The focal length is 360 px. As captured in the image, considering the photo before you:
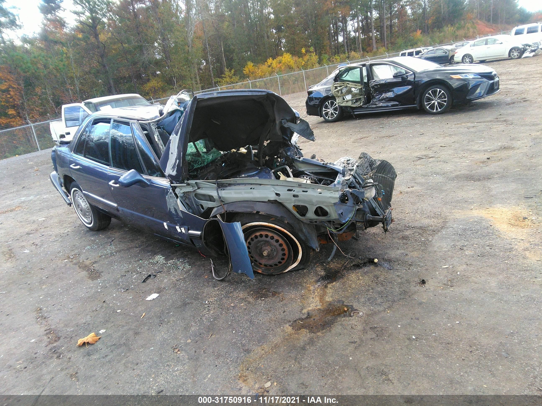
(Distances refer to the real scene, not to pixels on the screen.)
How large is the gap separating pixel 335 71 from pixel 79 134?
8578 millimetres

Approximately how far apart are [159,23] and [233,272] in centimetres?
3643

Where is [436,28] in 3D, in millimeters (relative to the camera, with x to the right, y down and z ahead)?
(25985, -27362, 56156)

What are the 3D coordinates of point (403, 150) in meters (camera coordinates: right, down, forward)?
(2.98, -1.19, 8.05)

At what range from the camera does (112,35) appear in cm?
3319

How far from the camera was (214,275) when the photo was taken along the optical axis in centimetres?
421

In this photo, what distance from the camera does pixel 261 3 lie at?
44.6 metres

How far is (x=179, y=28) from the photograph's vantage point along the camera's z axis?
116 ft

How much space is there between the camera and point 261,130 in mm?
4691

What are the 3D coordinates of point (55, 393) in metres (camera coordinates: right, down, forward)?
(-1.72, 1.52, 2.86)

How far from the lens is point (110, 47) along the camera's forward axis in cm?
3378

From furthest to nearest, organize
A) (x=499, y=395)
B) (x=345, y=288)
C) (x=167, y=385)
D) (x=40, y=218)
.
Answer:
(x=40, y=218) → (x=345, y=288) → (x=167, y=385) → (x=499, y=395)

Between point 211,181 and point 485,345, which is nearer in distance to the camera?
point 485,345

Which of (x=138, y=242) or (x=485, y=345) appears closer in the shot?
(x=485, y=345)

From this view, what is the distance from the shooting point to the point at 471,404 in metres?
2.25

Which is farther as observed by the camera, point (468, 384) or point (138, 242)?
point (138, 242)

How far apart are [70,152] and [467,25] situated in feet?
175

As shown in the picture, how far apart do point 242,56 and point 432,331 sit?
149 ft

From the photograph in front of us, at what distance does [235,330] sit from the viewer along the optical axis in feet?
10.8

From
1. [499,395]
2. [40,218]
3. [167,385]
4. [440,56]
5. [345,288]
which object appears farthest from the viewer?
[440,56]

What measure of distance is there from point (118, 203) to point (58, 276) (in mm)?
1251

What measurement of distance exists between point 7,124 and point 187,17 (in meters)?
19.4

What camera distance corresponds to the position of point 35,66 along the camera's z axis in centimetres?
2867
